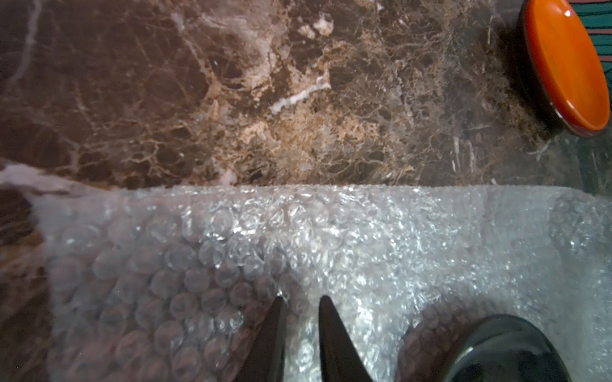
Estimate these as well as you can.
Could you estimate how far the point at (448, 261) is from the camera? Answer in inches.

5.7 inches.

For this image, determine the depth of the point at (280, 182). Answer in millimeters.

111 millimeters.

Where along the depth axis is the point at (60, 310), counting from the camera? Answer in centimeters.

7.3 centimeters.

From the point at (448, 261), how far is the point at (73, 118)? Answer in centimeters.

20.1 centimeters.

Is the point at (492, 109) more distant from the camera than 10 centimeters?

Yes.

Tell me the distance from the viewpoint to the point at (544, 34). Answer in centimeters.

22.1 centimeters.

